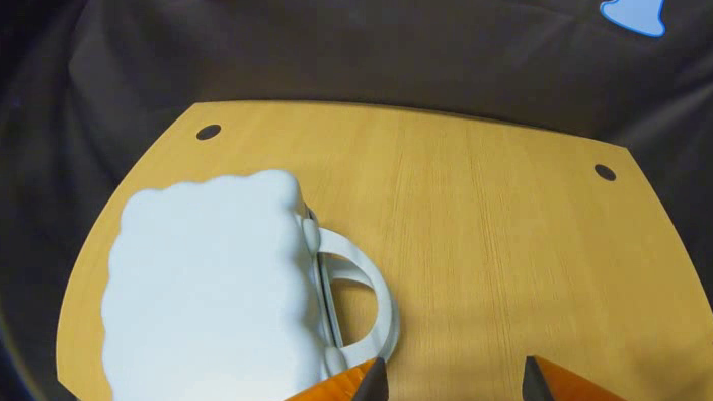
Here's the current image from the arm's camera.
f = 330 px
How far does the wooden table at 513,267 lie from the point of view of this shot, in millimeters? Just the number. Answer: 378
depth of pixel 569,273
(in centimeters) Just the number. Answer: 36.3
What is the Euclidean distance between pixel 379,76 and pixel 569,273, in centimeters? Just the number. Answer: 52.9
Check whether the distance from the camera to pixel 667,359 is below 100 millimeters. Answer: no
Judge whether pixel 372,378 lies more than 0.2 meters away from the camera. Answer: no
